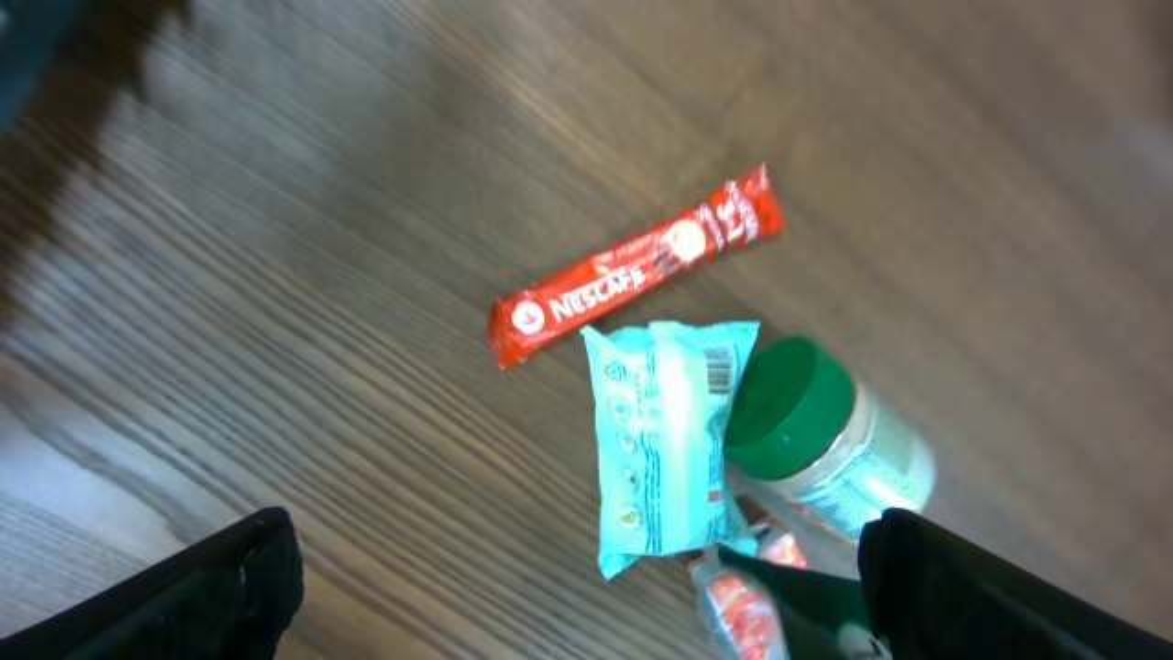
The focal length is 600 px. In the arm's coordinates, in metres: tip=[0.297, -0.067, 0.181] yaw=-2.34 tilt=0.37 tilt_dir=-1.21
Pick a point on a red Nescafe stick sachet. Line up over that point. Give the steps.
Red Nescafe stick sachet: at (543, 312)
Spot straight below the gripper: (518, 354)
Gap right in the image ≈ 0.011 m
Gap up in the image ≈ 0.020 m
Image right, in the arm's axes = (cos(yaw), sin(yaw)) = (cos(-2.34), sin(-2.34)) = (-0.696, -0.718)
Image up, in the arm's axes = (-sin(yaw), cos(yaw)) = (0.718, -0.696)
Move = gap right × image right + gap up × image up = 0.011 × (-0.696, -0.718) + 0.020 × (0.718, -0.696) = (0.007, -0.022) m
Target = tip + move = (0.297, -0.067) + (0.007, -0.022) = (0.304, -0.089) m
Length of the move = √(0.007² + (-0.022)²) = 0.023 m
Lined up already (within 0.02 m)? 0.023 ≥ 0.02, so no
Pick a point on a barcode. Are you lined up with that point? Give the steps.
Barcode: at (719, 358)
Spot straight below the gripper: (518, 354)
Gap right in the image ≈ 0.089 m
Gap up in the image ≈ 0.001 m
Image right, in the arm's axes = (cos(yaw), sin(yaw)) = (cos(-2.34), sin(-2.34)) = (-0.696, -0.718)
Image up, in the arm's axes = (-sin(yaw), cos(yaw)) = (0.718, -0.696)
Move = gap right × image right + gap up × image up = 0.089 × (-0.696, -0.718) + 0.001 × (0.718, -0.696) = (-0.061, -0.065) m
Target = tip + move = (0.297, -0.067) + (-0.061, -0.065) = (0.236, -0.132) m
Length of the move = √((-0.061)² + (-0.065)²) = 0.089 m
Lined up (within 0.02 m)? 0.089 ≥ 0.02, so no
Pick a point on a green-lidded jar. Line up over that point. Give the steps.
Green-lidded jar: at (816, 439)
Spot straight below the gripper: (518, 354)
Gap right in the image ≈ 0.119 m
Gap up in the image ≈ -0.028 m
Image right, in the arm's axes = (cos(yaw), sin(yaw)) = (cos(-2.34), sin(-2.34)) = (-0.696, -0.718)
Image up, in the arm's axes = (-sin(yaw), cos(yaw)) = (0.718, -0.696)
Move = gap right × image right + gap up × image up = 0.119 × (-0.696, -0.718) + (-0.028) × (0.718, -0.696) = (-0.103, -0.066) m
Target = tip + move = (0.297, -0.067) + (-0.103, -0.066) = (0.194, -0.133) m
Length of the move = √((-0.103)² + (-0.066)²) = 0.122 m
Lined up already (within 0.02 m)? 0.122 ≥ 0.02, so no
